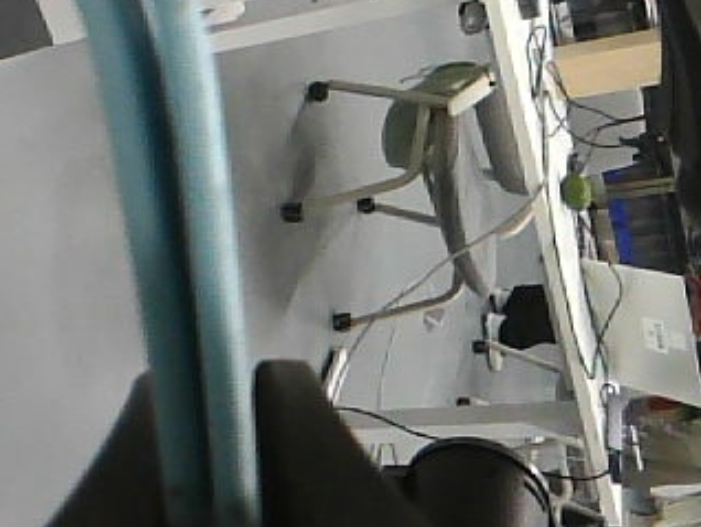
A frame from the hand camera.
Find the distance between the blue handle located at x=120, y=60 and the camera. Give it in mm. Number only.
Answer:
89
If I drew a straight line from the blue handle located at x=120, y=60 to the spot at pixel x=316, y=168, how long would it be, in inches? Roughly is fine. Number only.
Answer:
118
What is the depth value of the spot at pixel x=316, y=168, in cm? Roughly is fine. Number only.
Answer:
308
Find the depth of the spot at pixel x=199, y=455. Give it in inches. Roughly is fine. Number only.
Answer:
3
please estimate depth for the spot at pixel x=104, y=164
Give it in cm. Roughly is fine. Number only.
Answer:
196
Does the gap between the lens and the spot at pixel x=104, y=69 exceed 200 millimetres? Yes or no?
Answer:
no
